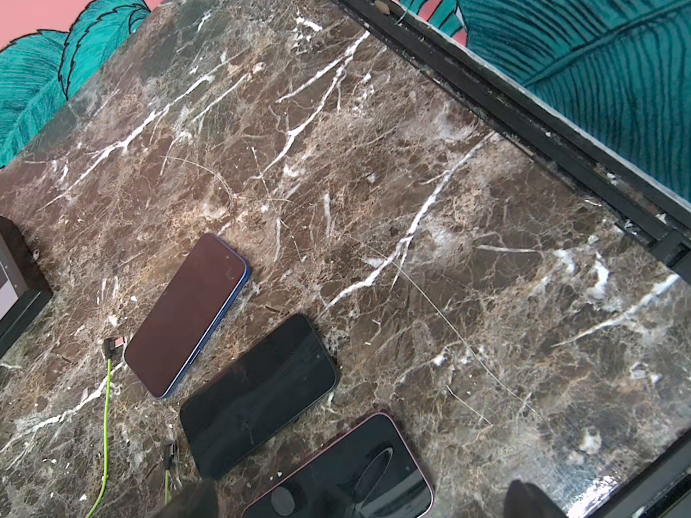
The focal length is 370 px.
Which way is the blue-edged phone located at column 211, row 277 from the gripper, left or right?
left
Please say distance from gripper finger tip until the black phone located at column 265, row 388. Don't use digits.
twenty-three centimetres
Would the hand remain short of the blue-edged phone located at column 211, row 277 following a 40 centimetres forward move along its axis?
no
